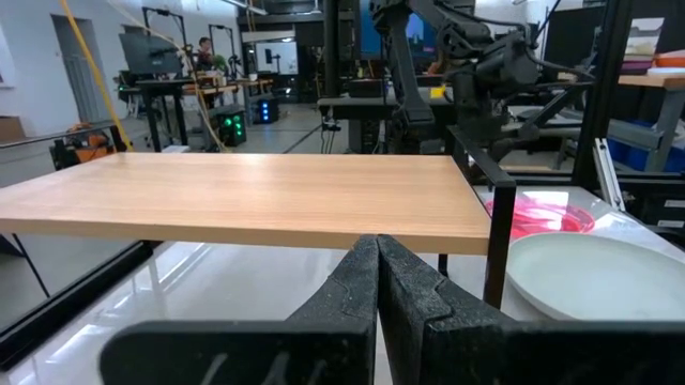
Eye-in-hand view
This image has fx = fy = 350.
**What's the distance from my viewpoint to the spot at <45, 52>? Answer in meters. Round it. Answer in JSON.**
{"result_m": 4.5}

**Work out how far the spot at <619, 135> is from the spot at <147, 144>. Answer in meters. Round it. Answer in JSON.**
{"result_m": 4.6}

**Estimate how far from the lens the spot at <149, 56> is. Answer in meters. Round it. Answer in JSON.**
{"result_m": 3.5}

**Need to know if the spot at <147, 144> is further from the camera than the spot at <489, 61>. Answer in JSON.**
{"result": true}

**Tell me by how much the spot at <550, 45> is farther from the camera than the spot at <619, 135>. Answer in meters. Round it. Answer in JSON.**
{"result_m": 1.1}

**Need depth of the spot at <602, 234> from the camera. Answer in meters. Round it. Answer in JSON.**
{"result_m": 0.5}

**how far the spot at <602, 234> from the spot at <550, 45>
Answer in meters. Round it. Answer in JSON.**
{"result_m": 3.4}

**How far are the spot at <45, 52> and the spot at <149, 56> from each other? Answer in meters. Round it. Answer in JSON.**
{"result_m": 2.2}

